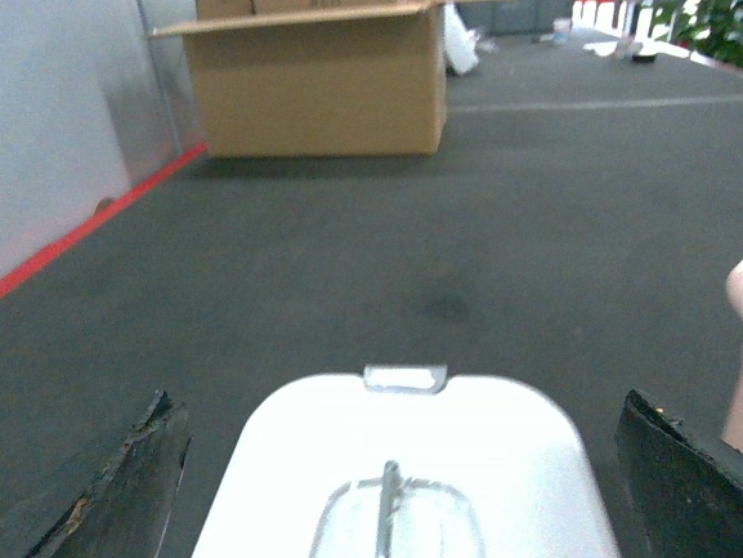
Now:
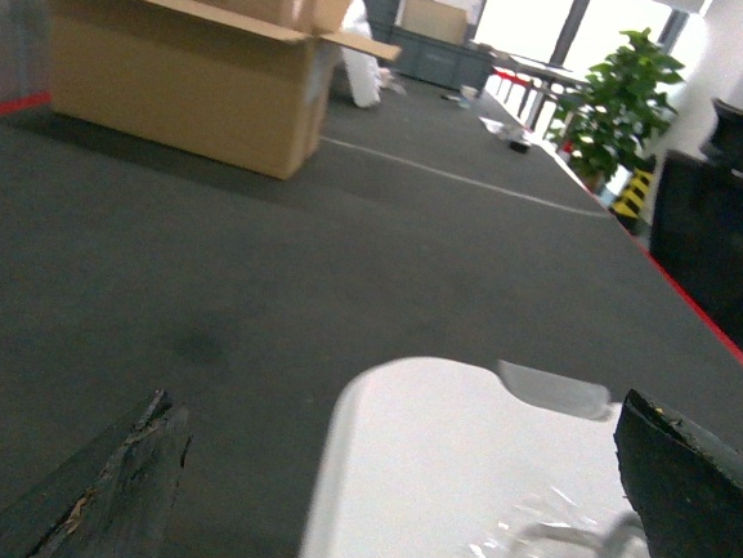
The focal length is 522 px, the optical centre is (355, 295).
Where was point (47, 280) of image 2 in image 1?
[285, 286]
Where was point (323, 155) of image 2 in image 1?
[454, 124]
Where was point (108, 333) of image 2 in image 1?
[361, 315]
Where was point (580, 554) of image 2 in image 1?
out of view
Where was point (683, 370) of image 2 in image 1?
out of view
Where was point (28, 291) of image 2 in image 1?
[276, 298]
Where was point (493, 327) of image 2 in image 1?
[724, 227]
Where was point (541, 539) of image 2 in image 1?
out of view
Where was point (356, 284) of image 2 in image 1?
[557, 222]
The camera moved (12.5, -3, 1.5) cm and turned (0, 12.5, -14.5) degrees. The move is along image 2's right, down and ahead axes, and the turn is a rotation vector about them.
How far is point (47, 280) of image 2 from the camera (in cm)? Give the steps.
In image 1: (285, 286)
Lens distortion: small
Corrected for the turn = (285, 286) rotated by (0, -12.5, 14.5) degrees = (170, 252)
Parallax in x = 170 - 47 = 123 px
Pixels from centre = 170 - 355 = -185 px
Depth = (focal length * move right - pixels from centre * move ahead) / parallax = (522 * 12.5 - (-185) * 1.5) / 123 = (6525 - (-277.5)) / 123 = 6802.5 / 123 = 55.3 cm
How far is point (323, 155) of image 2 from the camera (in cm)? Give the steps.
In image 1: (454, 124)
Lens distortion: small
Corrected for the turn = (454, 124) rotated by (0, -12.5, 14.5) degrees = (379, 144)
Parallax in x = 379 - 323 = 56 px
Pixels from centre = 379 - 355 = 24 px
Depth = (focal length * move right - pixels from centre * move ahead) / parallax = (522 * 12.5 - 24 * 1.5) / 56 = (6525 - 36) / 56 = 6489 / 56 = 115.9 cm
